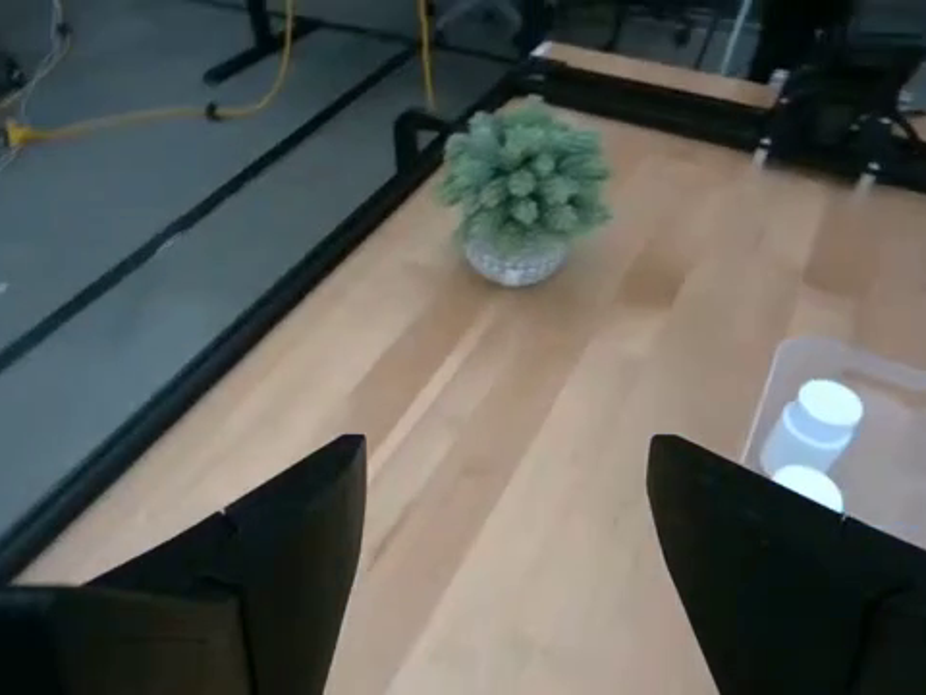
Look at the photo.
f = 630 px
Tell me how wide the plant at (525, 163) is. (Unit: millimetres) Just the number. 135
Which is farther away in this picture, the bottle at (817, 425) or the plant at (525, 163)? plant
